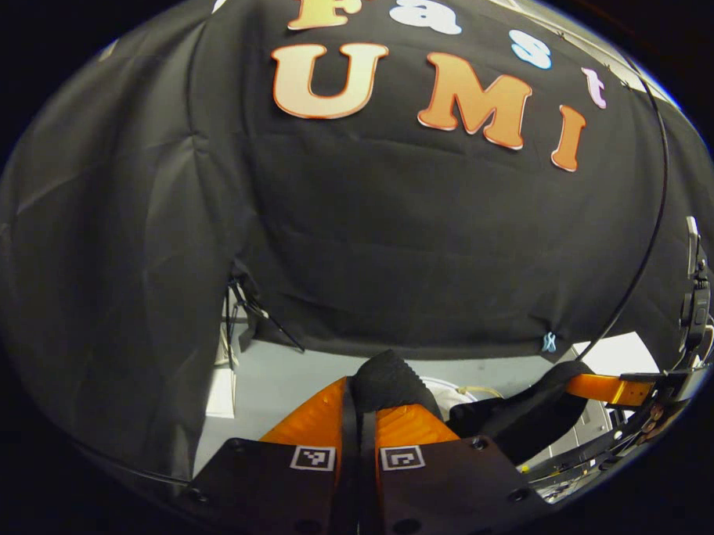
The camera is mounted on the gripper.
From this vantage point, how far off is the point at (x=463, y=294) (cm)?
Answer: 96.4 cm
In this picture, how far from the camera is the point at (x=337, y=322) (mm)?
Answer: 1104 mm
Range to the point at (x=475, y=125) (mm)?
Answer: 565 mm
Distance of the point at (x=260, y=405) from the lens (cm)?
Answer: 85.7 cm
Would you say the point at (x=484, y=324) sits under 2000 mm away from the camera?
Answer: Yes
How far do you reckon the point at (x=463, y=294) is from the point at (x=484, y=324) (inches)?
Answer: 11.4 in
